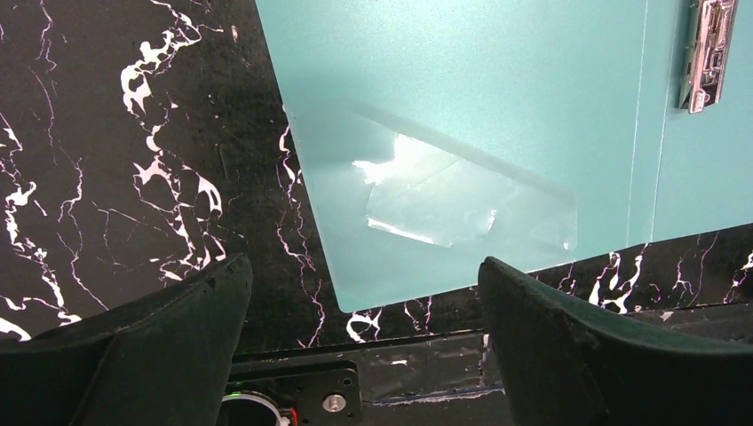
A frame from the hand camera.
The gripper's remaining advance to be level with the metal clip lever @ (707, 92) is 14.3 cm.
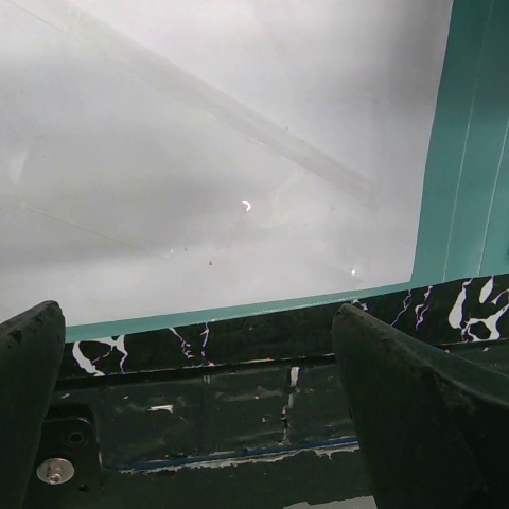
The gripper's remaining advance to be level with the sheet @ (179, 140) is 7.6 cm.
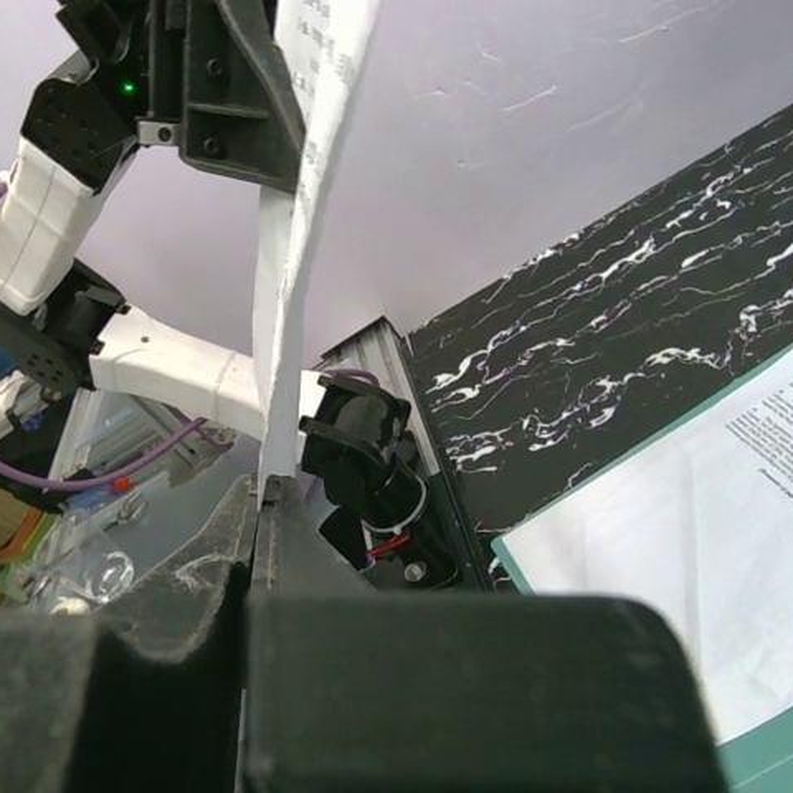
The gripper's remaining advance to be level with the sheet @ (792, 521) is 14.6 cm.
